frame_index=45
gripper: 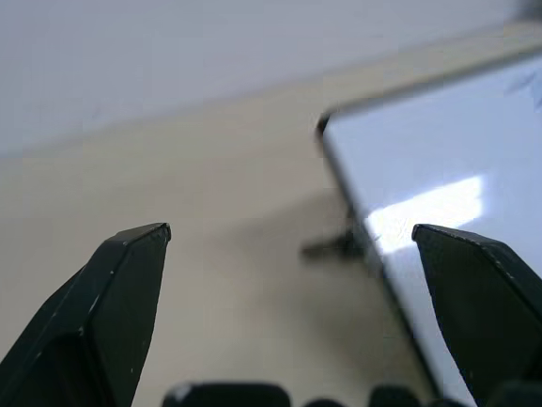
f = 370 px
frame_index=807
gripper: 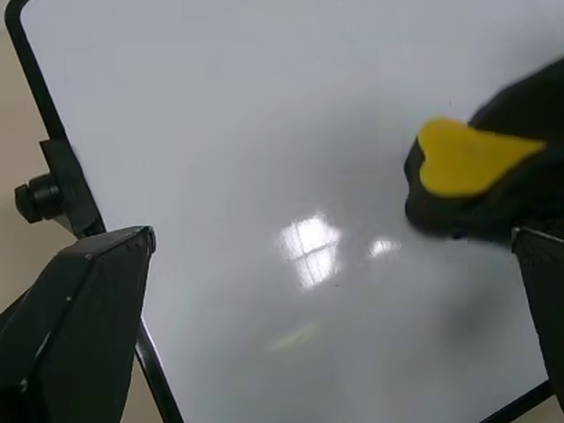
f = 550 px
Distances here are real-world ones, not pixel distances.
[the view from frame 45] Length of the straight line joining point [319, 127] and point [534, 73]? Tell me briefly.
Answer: I get 12.7 centimetres.
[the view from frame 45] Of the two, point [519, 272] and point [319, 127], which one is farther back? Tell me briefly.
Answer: It's point [319, 127].
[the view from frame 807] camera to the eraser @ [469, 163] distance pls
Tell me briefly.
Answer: Estimated at 15.3 centimetres.
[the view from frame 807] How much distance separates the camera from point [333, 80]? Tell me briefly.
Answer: Close to 18.1 centimetres.
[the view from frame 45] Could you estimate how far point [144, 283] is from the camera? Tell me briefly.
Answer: 8.3 centimetres or so.
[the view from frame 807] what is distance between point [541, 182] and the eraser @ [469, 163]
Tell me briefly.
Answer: ~2.0 centimetres
